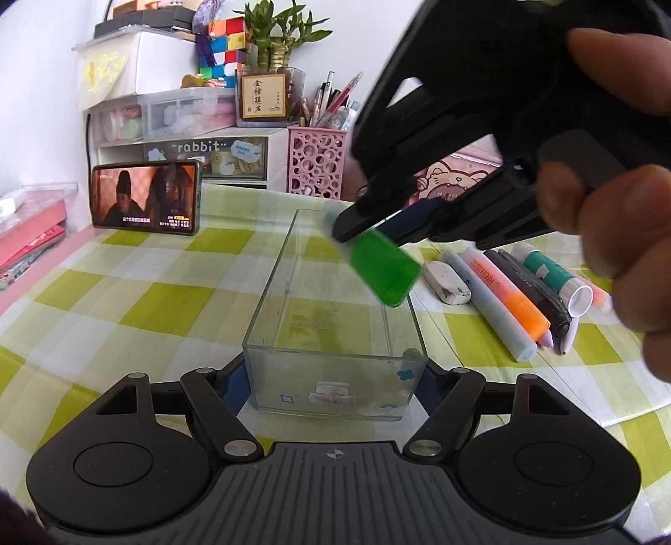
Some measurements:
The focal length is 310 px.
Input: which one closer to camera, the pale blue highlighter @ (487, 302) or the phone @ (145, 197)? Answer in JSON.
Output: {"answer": "pale blue highlighter"}
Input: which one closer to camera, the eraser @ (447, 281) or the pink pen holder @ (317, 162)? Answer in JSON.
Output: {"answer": "eraser"}
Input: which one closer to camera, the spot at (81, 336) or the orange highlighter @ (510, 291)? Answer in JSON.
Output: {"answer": "spot at (81, 336)"}
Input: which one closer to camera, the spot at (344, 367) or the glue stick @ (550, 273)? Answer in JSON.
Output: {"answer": "spot at (344, 367)"}
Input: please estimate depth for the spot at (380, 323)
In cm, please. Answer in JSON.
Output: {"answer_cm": 19.3}
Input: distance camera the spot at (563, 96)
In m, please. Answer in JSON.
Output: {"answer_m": 0.059}
